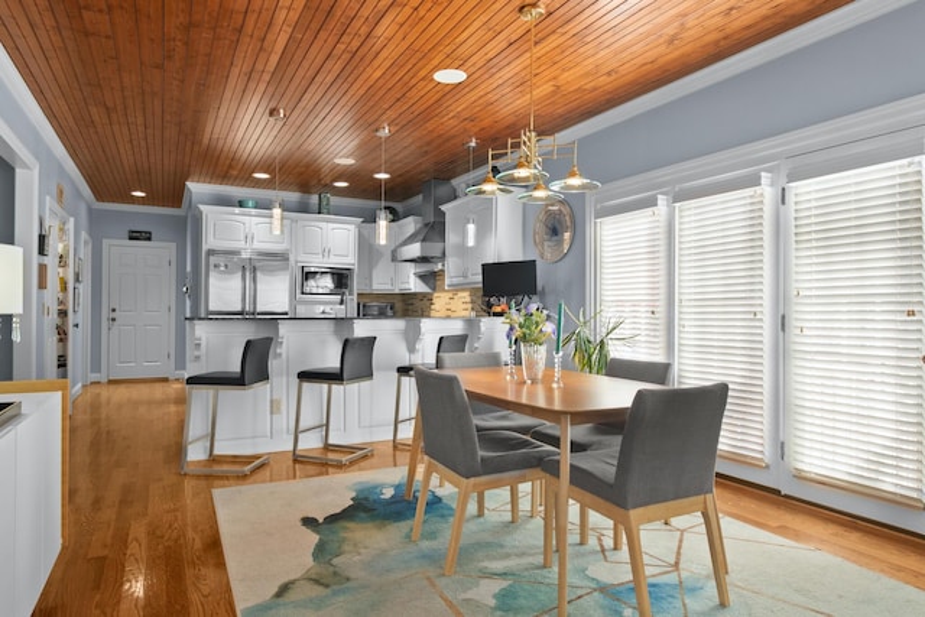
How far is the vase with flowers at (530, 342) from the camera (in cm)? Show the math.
Endpoints: (526, 304), (538, 382)
Real span: about 38.8 cm
Span in pixels = sqrt((538 - 526)^2 + (382 - 304)^2) = 79 px
Focal length: about 620 px
Distance = focal length * real span / span in pixels = 620 * 38.8 / 79 = 304.5 cm
